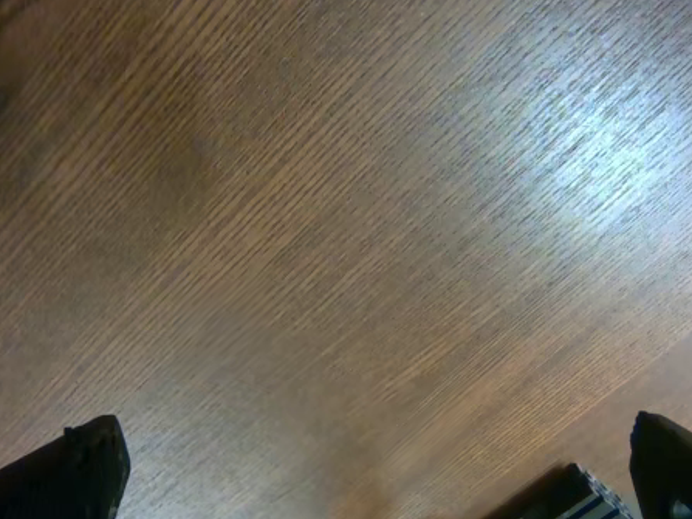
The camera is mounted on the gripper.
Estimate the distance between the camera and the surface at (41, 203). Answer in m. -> 0.178 meters
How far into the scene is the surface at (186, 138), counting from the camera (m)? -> 0.173 meters
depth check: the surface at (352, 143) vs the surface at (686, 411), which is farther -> the surface at (686, 411)
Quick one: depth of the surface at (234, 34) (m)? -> 0.159 meters
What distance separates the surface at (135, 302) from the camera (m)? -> 0.202 meters
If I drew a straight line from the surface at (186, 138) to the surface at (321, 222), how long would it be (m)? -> 0.056 meters
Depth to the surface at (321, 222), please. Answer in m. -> 0.194 meters
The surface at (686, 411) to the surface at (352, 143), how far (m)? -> 0.260 meters
